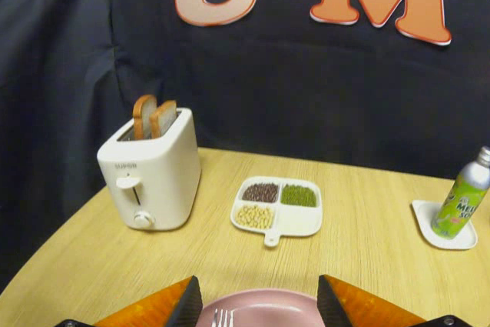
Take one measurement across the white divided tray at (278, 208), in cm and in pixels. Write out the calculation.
Physical size ≈ 16.0 cm
Opposite edges: (232, 208), (322, 216)
Size in pixels = sqrt((322 - 232)^2 + (216 - 208)^2) = 90 px
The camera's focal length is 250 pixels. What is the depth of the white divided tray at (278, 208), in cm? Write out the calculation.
Depth = focal length * physical size / size in pixels = 250 * 16.0 / 90 = 44.4 cm
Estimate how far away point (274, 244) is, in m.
0.36
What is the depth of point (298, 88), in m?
0.60
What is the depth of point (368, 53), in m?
0.49
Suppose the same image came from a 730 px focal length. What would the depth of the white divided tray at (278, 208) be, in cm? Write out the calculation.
Depth = focal length * physical size / size in pixels = 730 * 16.0 / 90 = 129.8 cm
